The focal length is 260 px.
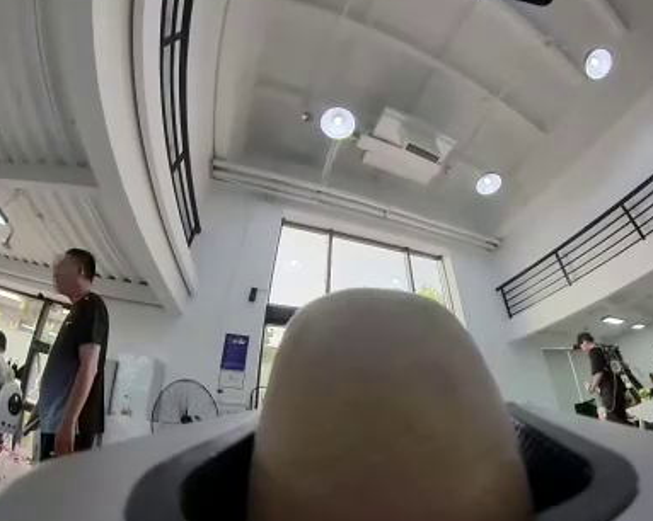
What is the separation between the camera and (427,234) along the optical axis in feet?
14.429

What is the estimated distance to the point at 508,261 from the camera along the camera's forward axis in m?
4.074

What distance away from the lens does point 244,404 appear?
94.34 inches

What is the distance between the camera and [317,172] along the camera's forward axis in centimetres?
425.8

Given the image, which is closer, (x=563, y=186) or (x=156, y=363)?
(x=156, y=363)

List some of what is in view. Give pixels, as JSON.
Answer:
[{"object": "railed balcony", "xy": [648, 200]}, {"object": "tan glasses case", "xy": [386, 492]}]

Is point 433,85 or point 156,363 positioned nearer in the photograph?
point 156,363

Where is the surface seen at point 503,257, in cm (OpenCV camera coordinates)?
(337.7, -11.1, 421.1)

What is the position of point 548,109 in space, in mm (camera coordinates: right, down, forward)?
(3485, -2677, 3001)

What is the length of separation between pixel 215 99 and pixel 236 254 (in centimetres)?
191.9

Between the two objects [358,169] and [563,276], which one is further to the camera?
[358,169]

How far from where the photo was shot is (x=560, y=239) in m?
3.048

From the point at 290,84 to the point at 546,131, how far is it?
4.323m

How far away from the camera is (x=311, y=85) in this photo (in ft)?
11.495

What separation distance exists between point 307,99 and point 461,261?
3760 mm

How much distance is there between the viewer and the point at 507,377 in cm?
315.6

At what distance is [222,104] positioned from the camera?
2968 millimetres

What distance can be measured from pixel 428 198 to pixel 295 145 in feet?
8.811
